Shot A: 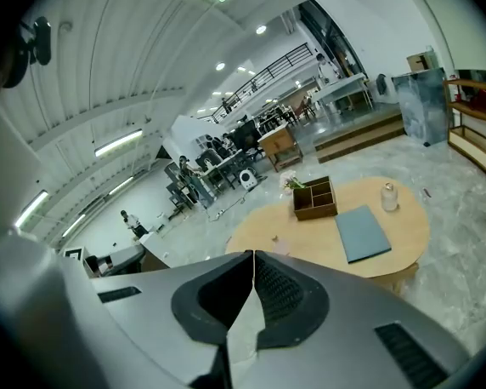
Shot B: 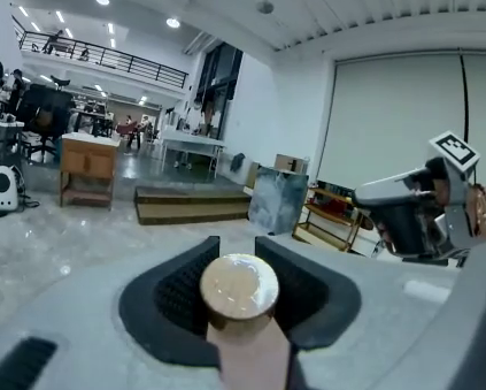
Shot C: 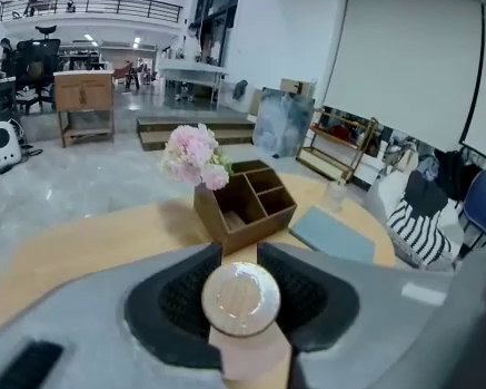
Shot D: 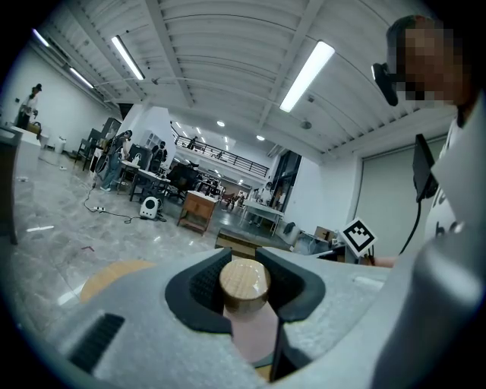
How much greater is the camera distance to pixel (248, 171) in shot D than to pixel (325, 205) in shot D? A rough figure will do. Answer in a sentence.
The gap is 3.2 metres.
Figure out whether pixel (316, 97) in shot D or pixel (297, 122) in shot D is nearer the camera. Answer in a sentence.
Pixel (316, 97) in shot D is nearer.
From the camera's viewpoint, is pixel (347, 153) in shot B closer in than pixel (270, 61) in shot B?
yes
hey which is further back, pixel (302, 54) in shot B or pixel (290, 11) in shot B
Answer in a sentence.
Pixel (302, 54) in shot B is deeper.
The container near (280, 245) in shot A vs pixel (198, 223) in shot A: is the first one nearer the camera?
yes
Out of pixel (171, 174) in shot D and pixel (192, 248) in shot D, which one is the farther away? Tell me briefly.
Pixel (171, 174) in shot D, I'd say.
